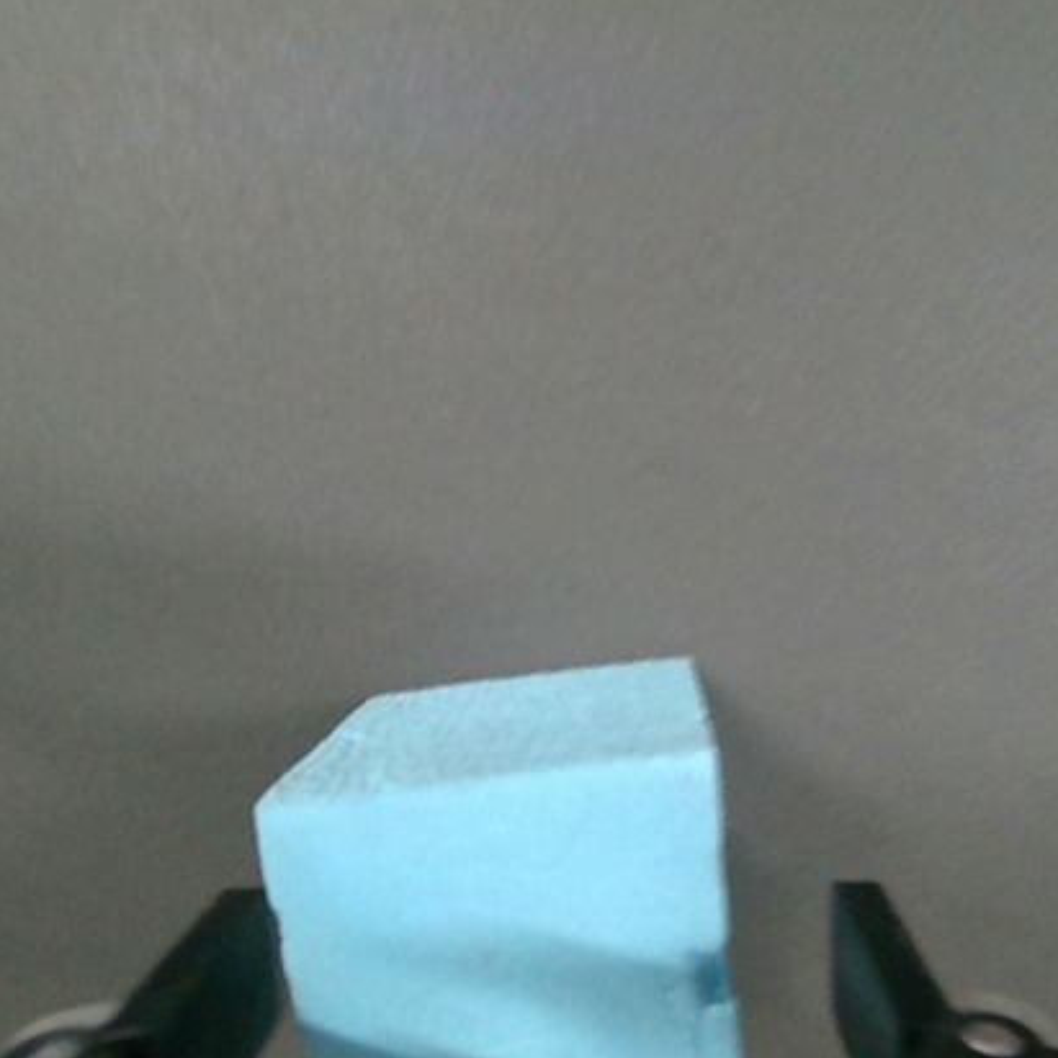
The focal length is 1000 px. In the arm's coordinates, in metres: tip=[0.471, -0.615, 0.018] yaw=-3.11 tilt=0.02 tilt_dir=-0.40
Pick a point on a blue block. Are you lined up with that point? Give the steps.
Blue block: pixel (510, 928)
Spot straight below the gripper: (558, 954)
Gap right in the image ≈ -0.003 m
Gap up in the image ≈ 0.020 m
Image right, in the arm's axes = (cos(yaw), sin(yaw)) = (cos(-3.11), sin(-3.11)) = (-1.000, -0.032)
Image up, in the arm's axes = (-sin(yaw), cos(yaw)) = (0.032, -1.000)
Move = gap right * image right + gap up * image up = -0.003 * (-1.000, -0.032) + 0.020 * (0.032, -1.000) = (0.004, -0.020) m
Target = tip + move = (0.471, -0.615) + (0.004, -0.020) = (0.475, -0.635) m
Length of the move = sqrt(0.004^2 + (-0.020)^2) = 0.02040 m
Lined up (within 0.02 m)? 0.02040 >= 0.02, so no
